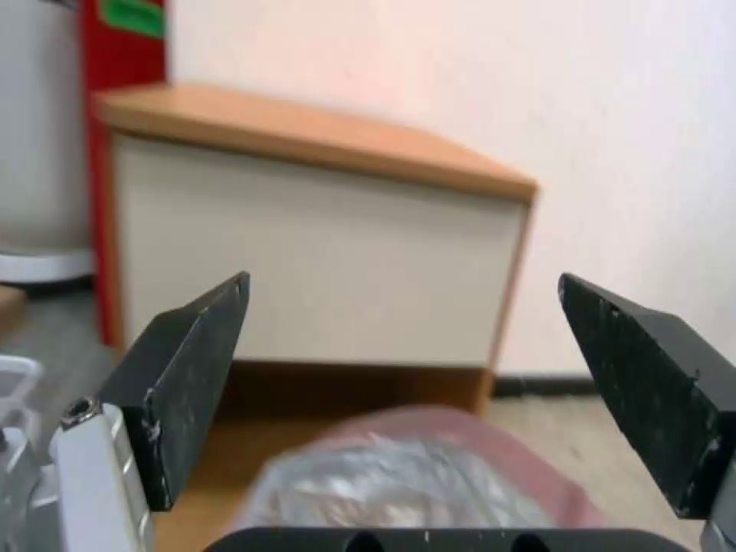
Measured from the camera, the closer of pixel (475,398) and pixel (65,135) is pixel (475,398).
